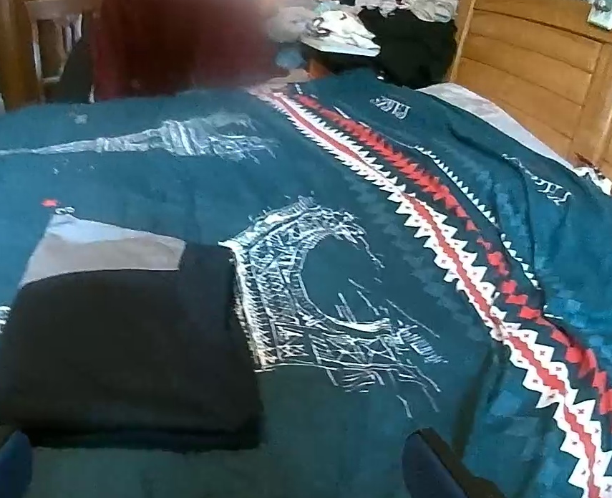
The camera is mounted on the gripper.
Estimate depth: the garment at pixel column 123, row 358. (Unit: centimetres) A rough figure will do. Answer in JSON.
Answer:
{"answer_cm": 37}
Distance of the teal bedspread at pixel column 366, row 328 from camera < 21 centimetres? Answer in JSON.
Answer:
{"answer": false}
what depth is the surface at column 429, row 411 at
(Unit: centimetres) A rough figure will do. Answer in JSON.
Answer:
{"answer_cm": 39}
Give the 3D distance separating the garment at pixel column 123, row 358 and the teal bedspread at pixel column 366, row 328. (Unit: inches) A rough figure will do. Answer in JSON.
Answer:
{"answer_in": 10}
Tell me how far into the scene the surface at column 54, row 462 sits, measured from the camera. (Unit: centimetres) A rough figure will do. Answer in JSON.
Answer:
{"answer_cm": 29}
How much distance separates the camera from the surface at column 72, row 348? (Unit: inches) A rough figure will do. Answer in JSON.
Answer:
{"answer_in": 15}
